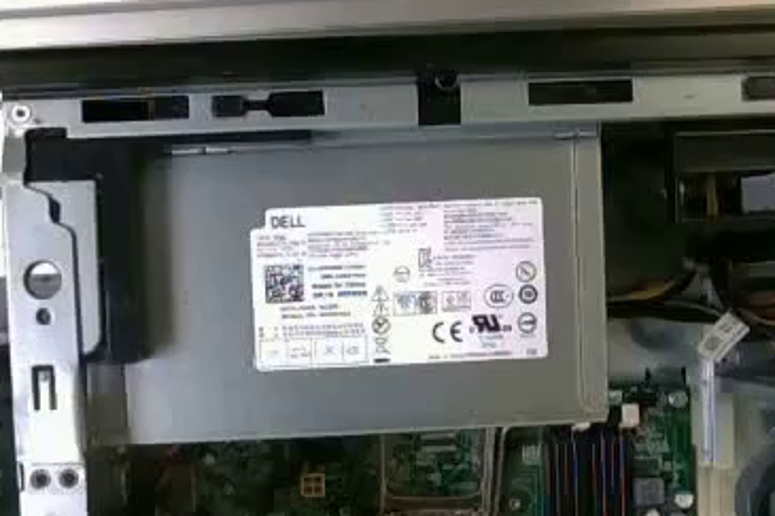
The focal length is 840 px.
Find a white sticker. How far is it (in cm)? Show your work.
Position in the image: (429, 281)
Edge pixels: (254, 291), (544, 276)
Size in pixels = √((544 − 254)² + (291 − 276)²) = 290 px
Physical size ≈ 7.7 cm
Distance = focal length × physical size ÷ size in pixels = 840 × 7.7 ÷ 290 = 22.3 cm
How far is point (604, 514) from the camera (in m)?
0.366
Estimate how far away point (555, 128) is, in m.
0.217
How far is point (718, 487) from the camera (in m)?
0.382
